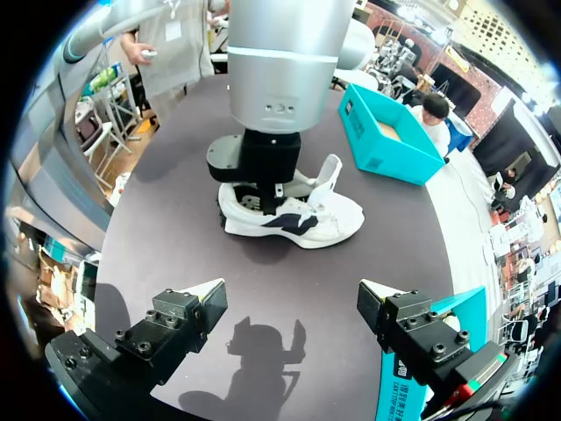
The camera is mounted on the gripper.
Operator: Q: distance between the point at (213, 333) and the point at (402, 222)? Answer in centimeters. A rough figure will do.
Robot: The direct distance between the point at (213, 333) and the point at (402, 222) works out to 53cm.
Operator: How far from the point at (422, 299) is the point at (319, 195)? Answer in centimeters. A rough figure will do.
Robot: The vector from the point at (319, 195) to the point at (422, 299) has a length of 23cm.
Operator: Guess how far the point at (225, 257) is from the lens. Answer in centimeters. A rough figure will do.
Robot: The camera is separated from the point at (225, 257) by 32cm.
